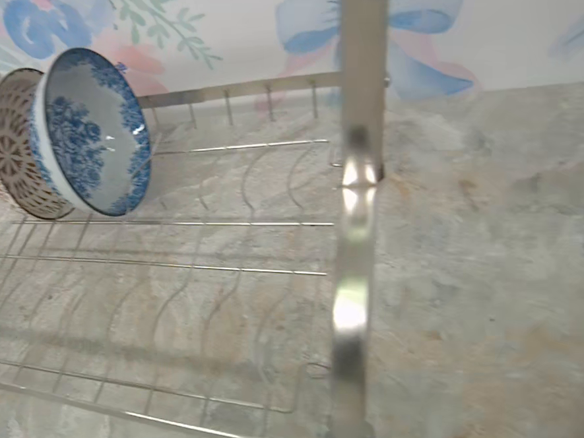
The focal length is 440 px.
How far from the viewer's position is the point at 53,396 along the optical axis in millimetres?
291

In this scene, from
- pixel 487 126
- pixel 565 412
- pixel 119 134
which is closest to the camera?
pixel 565 412

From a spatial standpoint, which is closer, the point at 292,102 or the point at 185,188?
the point at 185,188

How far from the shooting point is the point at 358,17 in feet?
0.452

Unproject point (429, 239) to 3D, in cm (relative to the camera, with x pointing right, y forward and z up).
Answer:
(9.1, 35.8, -1.6)

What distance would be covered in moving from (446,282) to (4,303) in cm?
36.2

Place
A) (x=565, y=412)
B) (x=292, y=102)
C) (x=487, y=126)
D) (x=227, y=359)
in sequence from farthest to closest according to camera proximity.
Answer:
(x=292, y=102), (x=487, y=126), (x=227, y=359), (x=565, y=412)

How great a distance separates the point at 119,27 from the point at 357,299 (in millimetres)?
399

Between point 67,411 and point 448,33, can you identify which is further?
point 448,33

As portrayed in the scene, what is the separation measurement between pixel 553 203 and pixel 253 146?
0.753 feet

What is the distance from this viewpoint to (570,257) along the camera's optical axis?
1.113ft

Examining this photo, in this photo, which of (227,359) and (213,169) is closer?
(227,359)

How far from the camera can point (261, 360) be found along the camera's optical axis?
306 millimetres

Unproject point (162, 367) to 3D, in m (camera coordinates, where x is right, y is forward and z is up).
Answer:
(-0.094, 0.306, -0.101)

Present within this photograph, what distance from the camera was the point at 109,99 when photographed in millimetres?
351

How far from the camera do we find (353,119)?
0.161 metres

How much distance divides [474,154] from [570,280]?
0.381 ft

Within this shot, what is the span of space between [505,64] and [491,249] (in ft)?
0.566

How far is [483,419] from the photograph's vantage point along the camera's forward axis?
27.6 cm

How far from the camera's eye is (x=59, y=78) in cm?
30.6

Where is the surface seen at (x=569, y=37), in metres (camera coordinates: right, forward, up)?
(0.197, 0.432, 0.124)

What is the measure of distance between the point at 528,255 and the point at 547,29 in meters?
0.182

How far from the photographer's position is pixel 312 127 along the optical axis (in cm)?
45.8
